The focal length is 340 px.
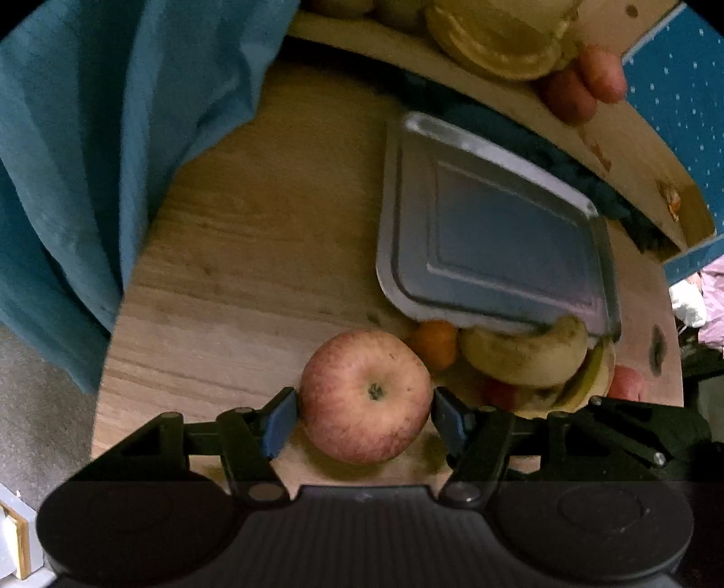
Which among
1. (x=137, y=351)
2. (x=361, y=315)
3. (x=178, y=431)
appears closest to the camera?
(x=178, y=431)

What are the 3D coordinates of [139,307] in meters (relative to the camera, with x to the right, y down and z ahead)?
(-0.137, -0.004, 0.172)

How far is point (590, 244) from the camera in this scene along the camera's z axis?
346 mm

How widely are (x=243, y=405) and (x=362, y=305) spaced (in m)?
0.099

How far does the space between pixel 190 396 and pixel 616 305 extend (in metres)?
0.421

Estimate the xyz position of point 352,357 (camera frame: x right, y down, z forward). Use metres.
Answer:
(-0.006, 0.018, 0.142)

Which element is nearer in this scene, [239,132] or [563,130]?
[239,132]

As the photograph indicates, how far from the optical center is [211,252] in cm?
20.4

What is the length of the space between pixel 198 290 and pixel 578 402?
0.283 meters

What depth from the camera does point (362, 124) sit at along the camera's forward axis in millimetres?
279

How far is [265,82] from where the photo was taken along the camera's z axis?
0.854 ft

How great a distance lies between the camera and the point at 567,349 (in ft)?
0.659

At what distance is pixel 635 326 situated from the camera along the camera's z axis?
32.8cm

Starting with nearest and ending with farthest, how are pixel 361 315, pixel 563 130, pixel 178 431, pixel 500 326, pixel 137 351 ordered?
pixel 178 431, pixel 137 351, pixel 361 315, pixel 500 326, pixel 563 130

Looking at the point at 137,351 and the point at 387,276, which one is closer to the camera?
the point at 137,351

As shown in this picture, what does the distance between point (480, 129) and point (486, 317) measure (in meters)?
0.197

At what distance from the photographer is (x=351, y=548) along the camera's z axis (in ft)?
0.149

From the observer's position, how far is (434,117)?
28.9 cm

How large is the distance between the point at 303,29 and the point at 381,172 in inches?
6.06

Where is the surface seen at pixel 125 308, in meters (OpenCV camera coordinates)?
(-0.147, -0.004, 0.169)

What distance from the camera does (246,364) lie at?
18.2cm

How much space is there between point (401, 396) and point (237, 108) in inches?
8.86
